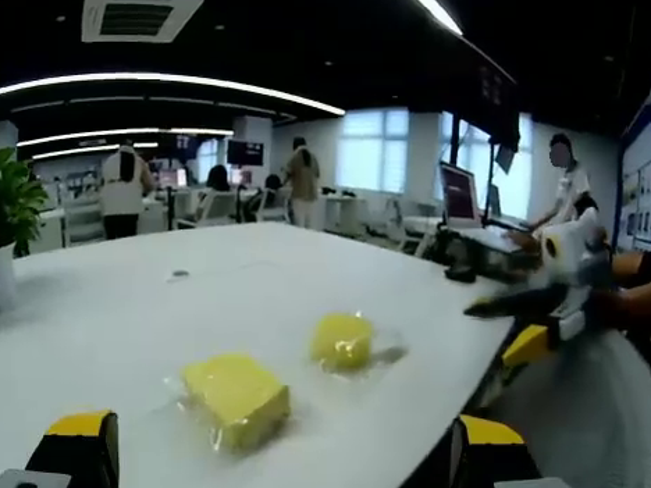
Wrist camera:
> in the frame, does the rounder block near [342, 339] sit left or right of the squarish block near [234, 398]?
right
> Is the rounder block near [342, 339] narrower than a width of 20 centimeters? (Y/N)
Y
